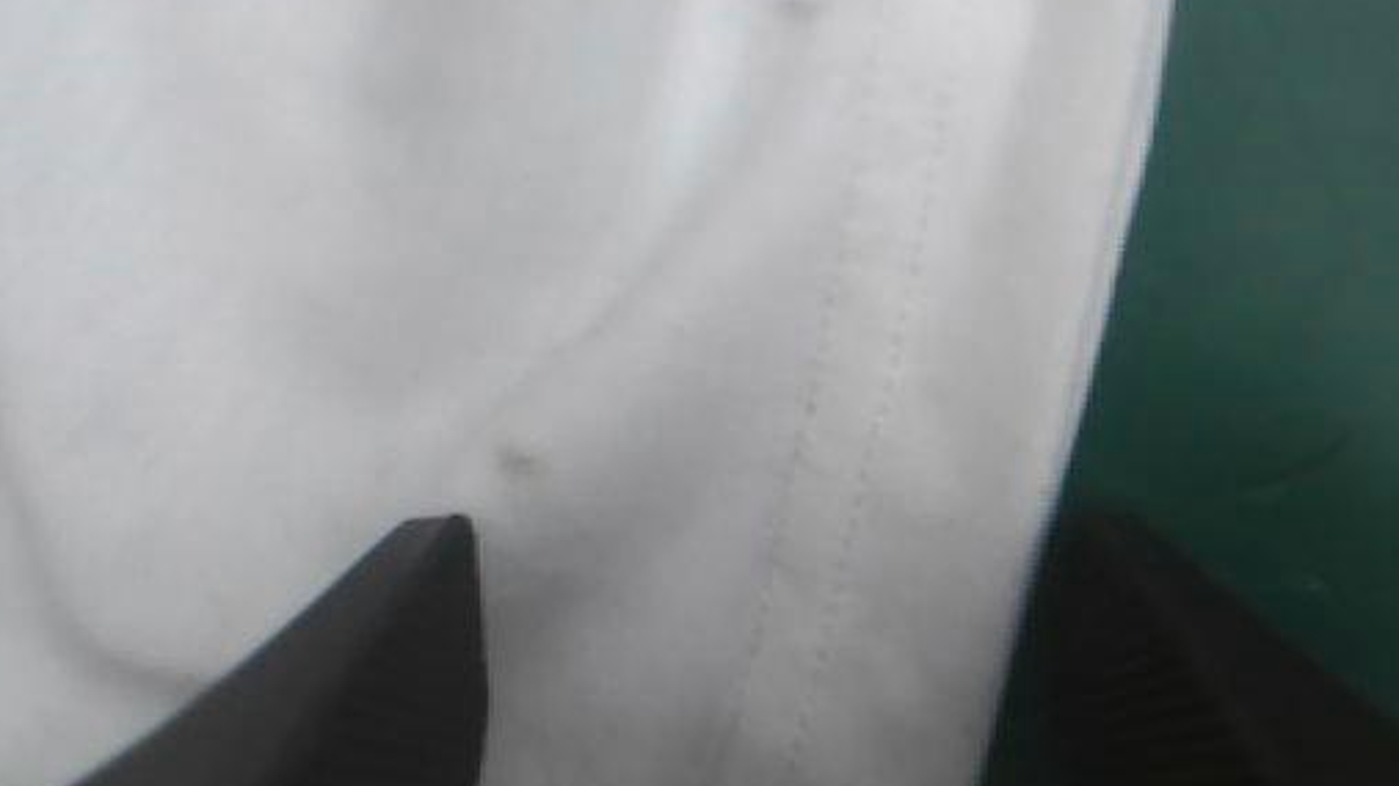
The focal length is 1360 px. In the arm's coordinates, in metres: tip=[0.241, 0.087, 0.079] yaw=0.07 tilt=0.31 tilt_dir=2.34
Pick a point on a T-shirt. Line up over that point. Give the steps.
T-shirt: at (420, 75)
Going straight down, the gripper lands at: (768, 602)
Gap right in the image ≈ -0.035 m
Gap up in the image ≈ 0.048 m
Image right, in the arm's axes = (cos(yaw), sin(yaw)) = (cos(0.07), sin(0.07)) = (0.998, 0.070)
Image up, in the arm's axes = (-sin(yaw), cos(yaw)) = (-0.070, 0.998)
Move = gap right * image right + gap up * image up = -0.035 * (0.998, 0.070) + 0.048 * (-0.070, 0.998) = (-0.038, 0.045) m
Goal = tip + move = (0.241, 0.087) + (-0.038, 0.045) = (0.203, 0.132) m
Length of the move = sqrt((-0.038)^2 + 0.045^2) = 0.059 m
Lined up to begin with (within 0.02 m)? 0.059 >= 0.02, so no
